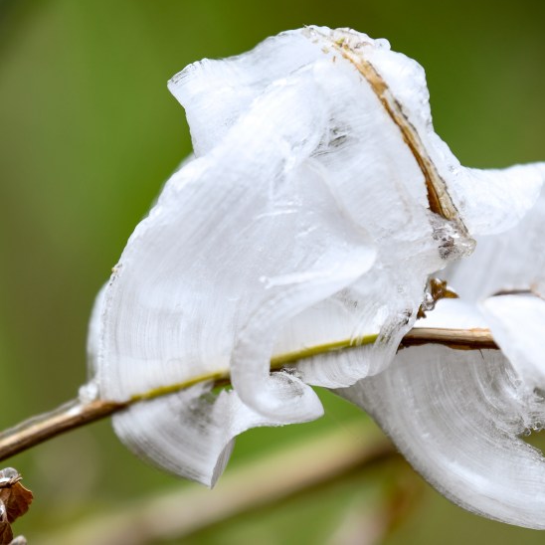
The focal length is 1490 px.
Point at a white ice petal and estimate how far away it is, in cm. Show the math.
Position in the image: (270, 244)
Opposite edges: (158, 462), (377, 45)
Size in the image = sqrt((377 - 158)^2 + (462 - 45)^2) = 471 px
Actual size ≈ 7.0 cm
Depth = focal length * actual size / size in the image = 1490 * 7.0 / 471 = 22.1 cm
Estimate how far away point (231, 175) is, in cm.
21.2
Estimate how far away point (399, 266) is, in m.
0.223
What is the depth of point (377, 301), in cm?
22.2
